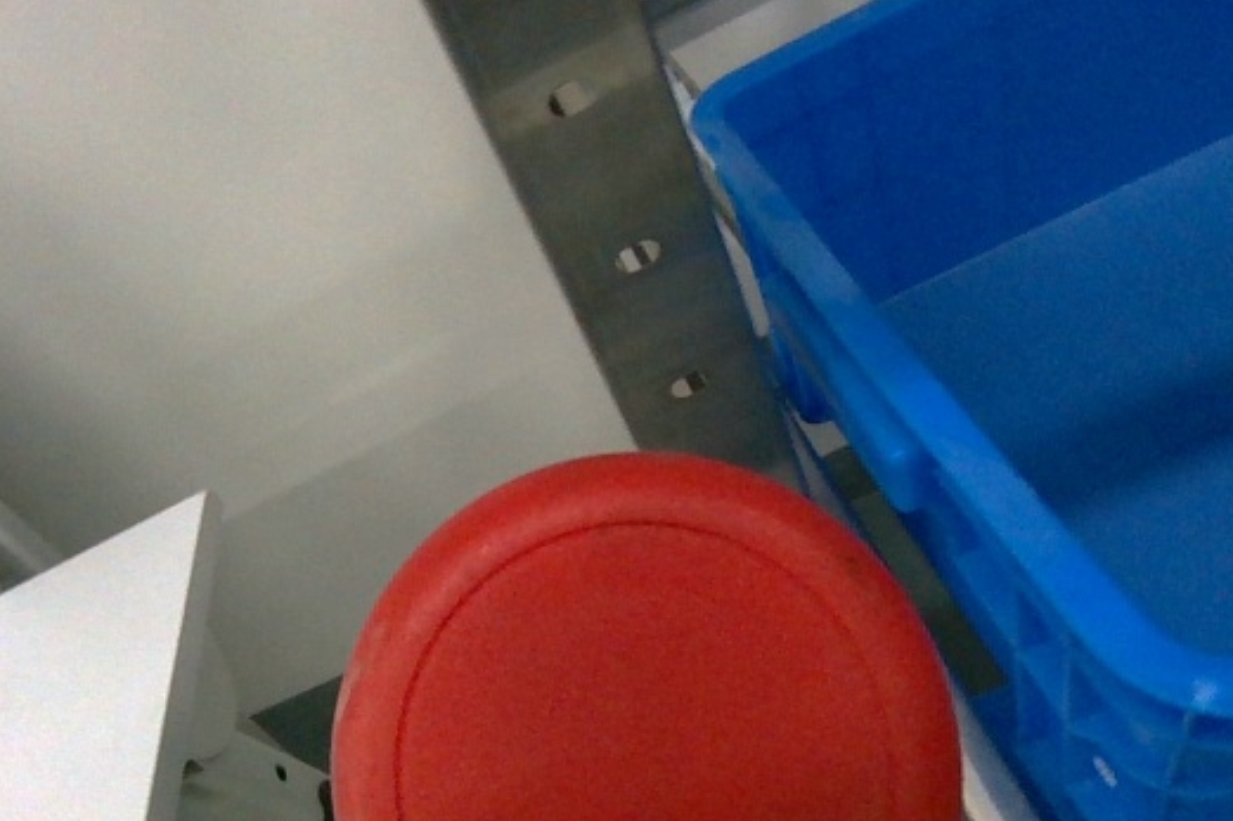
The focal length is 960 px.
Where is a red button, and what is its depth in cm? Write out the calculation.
Position in the image: (649, 744)
Opposite edges: (332, 748), (959, 748)
Size in pixels = 959 - 332 = 627 px
Physical size ≈ 4.2 cm
Distance = focal length * physical size / size in pixels = 960 * 4.2 / 627 = 6.4 cm
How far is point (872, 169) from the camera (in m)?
0.461
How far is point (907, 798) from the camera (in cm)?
6.3
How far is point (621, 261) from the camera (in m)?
0.282
